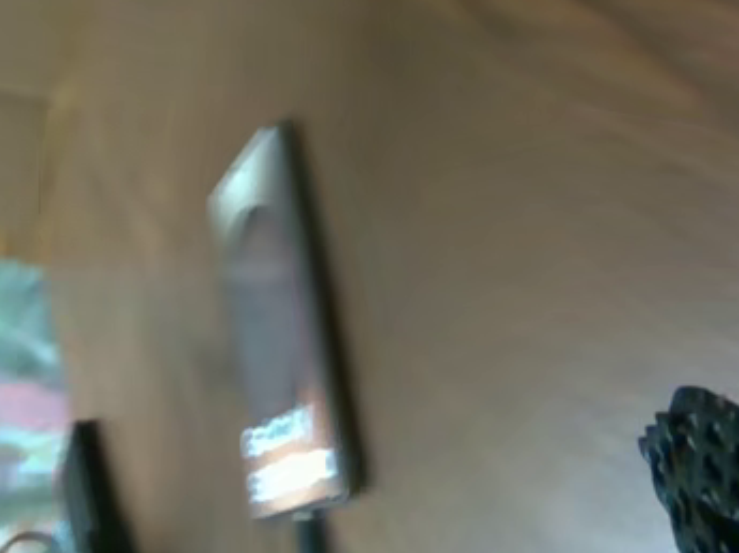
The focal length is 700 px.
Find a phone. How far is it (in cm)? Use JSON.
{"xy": [303, 474], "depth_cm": 26.4}
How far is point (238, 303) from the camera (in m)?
0.329
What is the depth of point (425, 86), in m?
0.239
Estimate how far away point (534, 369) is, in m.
0.189
